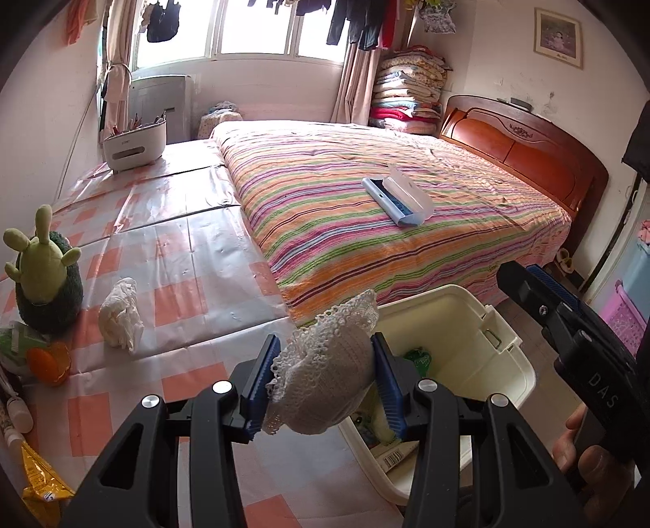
The spot at pixel <395, 72> and the white box at <135, 140> are 2541 millimeters apart.
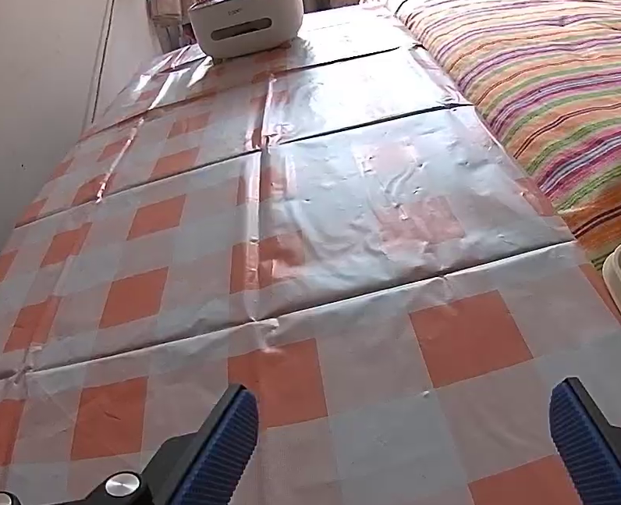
The checked tablecloth at <280, 325> and the spot at pixel <281, 410> are 63 millimeters apart.
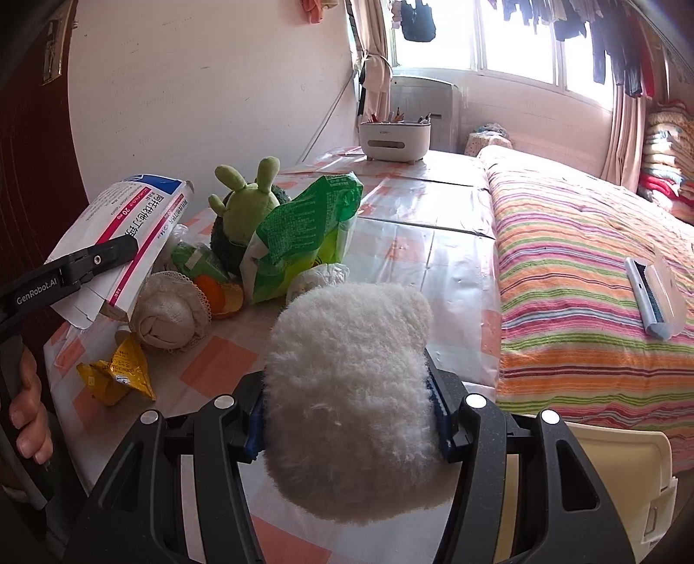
The spot at pixel <327, 300> and the fluffy white ball at <351, 390> are 38 millimeters apart.
